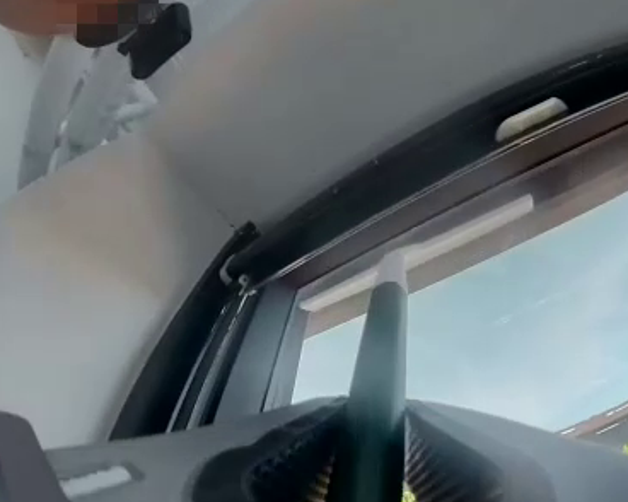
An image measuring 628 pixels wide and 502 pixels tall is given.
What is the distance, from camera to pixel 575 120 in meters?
0.15

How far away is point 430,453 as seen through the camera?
0.229 feet

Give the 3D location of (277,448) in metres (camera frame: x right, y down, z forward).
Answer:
(-0.013, 0.056, 0.064)

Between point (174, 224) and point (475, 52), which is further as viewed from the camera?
point (174, 224)

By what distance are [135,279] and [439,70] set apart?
46.1 cm

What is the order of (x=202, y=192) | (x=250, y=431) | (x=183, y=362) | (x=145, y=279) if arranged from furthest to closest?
(x=202, y=192) → (x=145, y=279) → (x=183, y=362) → (x=250, y=431)

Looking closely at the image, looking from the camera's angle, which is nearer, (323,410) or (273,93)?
(323,410)

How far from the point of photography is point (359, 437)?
86mm

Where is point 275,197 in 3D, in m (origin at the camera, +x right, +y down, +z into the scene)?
(-0.064, -0.088, 0.433)

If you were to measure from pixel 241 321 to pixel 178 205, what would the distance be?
232 mm

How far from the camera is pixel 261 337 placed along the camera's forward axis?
0.31 meters

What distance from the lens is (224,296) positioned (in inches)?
13.35

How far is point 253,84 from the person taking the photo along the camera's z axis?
1.119 feet

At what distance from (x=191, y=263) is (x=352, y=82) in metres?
0.34

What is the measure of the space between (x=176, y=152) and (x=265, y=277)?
0.27 meters

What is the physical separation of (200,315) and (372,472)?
283 millimetres

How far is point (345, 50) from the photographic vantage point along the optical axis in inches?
11.57

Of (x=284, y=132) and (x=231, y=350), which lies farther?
(x=284, y=132)

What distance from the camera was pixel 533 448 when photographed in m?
0.04

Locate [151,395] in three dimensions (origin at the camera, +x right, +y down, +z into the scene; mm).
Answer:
(-167, 134, 224)

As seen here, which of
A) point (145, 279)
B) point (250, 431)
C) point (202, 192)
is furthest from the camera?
point (202, 192)

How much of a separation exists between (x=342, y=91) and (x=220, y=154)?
0.680 feet

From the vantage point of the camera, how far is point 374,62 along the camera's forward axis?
0.29 meters
